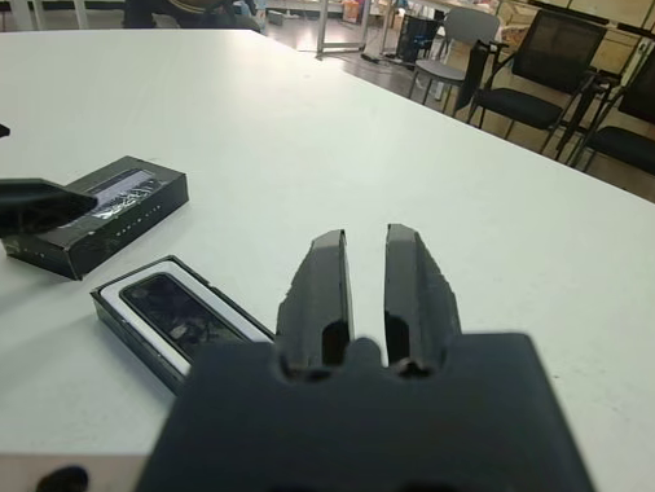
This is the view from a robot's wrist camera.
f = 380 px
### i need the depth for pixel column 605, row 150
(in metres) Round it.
roughly 1.85 metres

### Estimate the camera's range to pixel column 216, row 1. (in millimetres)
roughly 2287 millimetres

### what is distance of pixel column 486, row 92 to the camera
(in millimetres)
roughly 2154 millimetres

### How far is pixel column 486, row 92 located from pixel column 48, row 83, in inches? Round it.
roughly 86 inches

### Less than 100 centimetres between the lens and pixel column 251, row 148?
yes

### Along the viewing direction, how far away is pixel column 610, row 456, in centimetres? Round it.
roughly 19 centimetres

